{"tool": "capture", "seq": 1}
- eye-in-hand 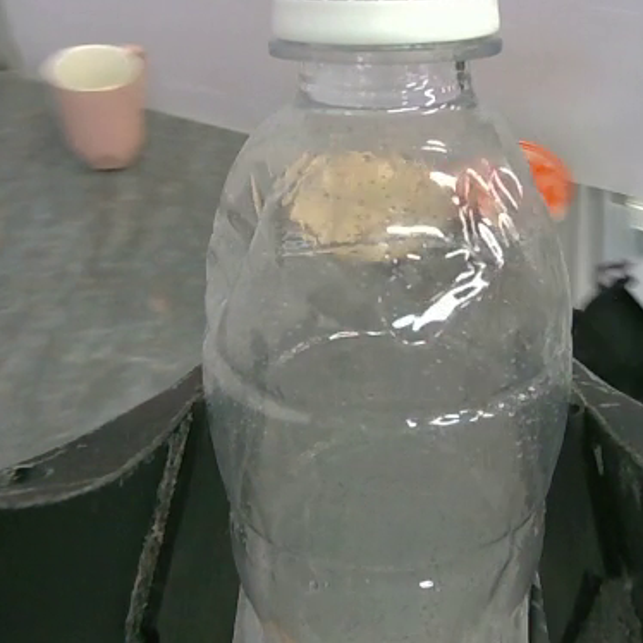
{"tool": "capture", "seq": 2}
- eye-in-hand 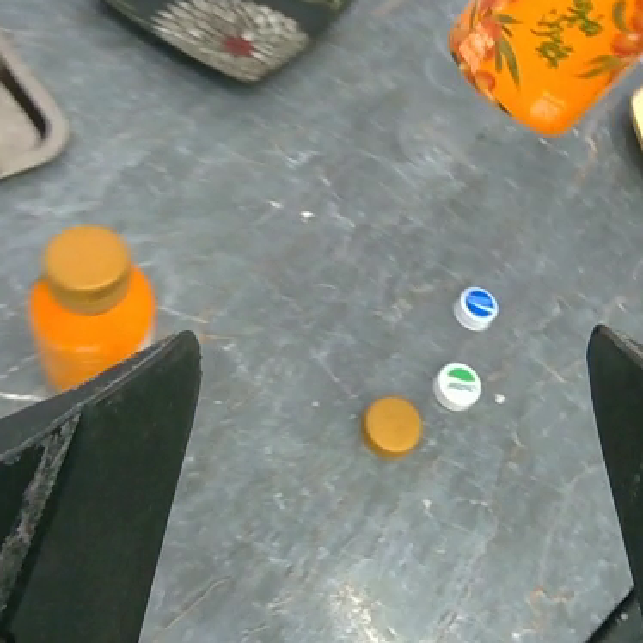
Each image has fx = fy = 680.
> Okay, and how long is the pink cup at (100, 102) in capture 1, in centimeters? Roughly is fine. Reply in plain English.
It comes to about 12 cm.
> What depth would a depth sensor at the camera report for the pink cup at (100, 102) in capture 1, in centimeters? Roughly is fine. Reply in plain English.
Somewhere near 65 cm.
